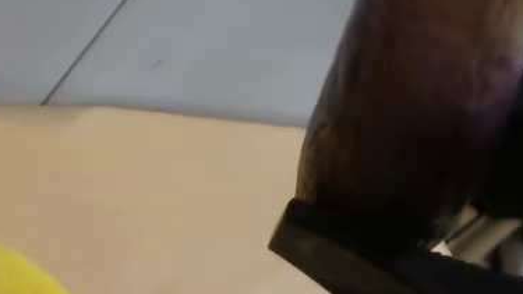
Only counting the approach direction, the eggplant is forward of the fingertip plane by 4.9 centimetres.
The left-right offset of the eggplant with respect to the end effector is 4.3 centimetres right.
